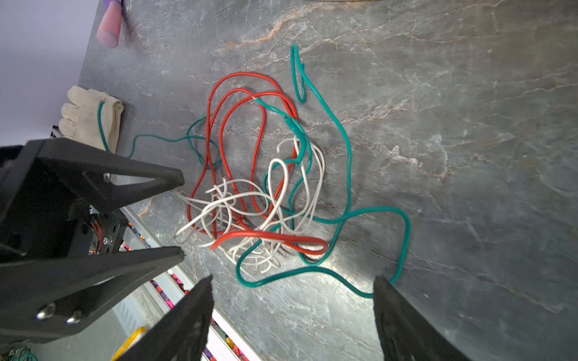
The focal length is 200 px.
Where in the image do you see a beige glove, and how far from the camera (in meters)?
(88, 118), 0.373 meters

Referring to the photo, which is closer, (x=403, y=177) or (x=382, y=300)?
(x=382, y=300)

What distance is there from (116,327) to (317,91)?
403 mm

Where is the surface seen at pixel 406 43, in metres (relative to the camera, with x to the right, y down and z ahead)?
(0.083, -0.089, 0.148)

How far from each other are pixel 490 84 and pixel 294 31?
6.22 inches

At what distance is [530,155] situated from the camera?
114 millimetres

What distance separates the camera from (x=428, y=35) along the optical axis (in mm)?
141

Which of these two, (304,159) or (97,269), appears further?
(304,159)

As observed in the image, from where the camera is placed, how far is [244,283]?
0.589 ft

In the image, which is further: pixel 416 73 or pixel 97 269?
pixel 416 73

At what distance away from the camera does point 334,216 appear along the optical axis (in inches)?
6.35

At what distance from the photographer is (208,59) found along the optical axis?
0.248 meters

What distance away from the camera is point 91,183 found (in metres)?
0.151

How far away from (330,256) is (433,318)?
0.233 ft

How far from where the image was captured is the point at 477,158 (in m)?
0.124

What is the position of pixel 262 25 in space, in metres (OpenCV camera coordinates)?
(-0.032, -0.145, 0.212)

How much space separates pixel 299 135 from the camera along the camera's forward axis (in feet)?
0.579
